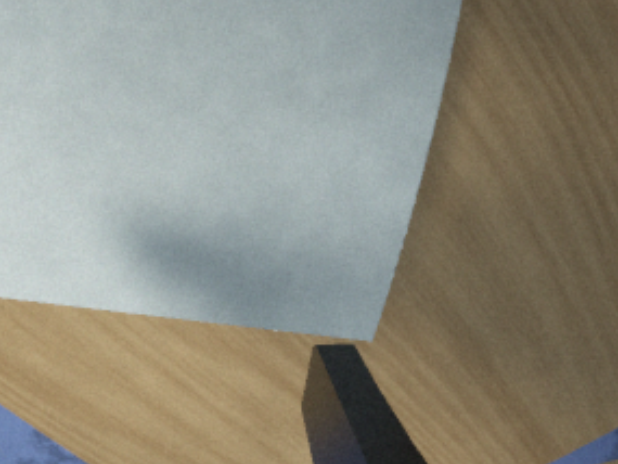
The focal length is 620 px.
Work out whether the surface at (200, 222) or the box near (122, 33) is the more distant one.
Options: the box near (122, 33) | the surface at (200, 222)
the surface at (200, 222)
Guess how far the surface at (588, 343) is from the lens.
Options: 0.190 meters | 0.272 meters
0.272 meters
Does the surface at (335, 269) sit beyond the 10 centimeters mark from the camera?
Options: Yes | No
Yes
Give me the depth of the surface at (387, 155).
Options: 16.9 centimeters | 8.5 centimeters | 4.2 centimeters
16.9 centimeters
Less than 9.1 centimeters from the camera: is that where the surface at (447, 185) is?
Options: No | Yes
No
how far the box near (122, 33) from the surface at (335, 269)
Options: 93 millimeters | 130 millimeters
93 millimeters
